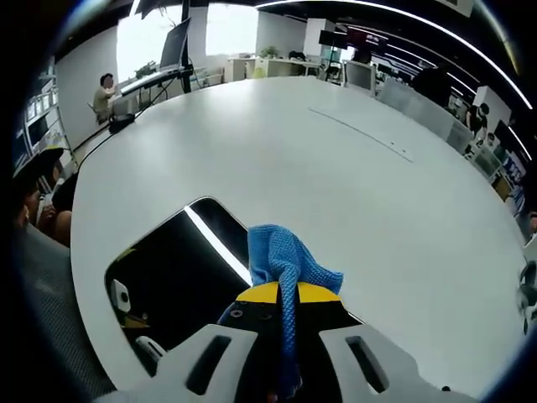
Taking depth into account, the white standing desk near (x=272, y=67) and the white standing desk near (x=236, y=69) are 104.7 cm apart.
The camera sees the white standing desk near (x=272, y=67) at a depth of 293.6 cm.
